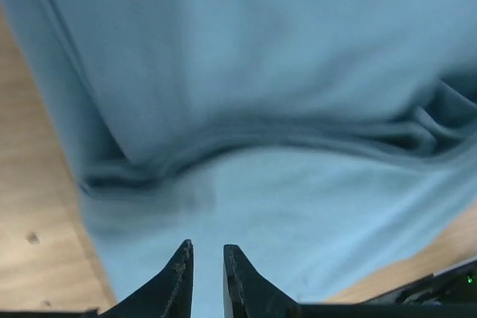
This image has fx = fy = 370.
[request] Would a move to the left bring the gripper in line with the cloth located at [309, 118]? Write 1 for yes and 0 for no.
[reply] 0
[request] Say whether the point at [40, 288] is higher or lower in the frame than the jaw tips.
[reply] Lower.
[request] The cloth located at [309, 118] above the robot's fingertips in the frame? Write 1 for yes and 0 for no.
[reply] 1.
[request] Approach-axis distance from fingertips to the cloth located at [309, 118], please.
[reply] 4.1 centimeters.
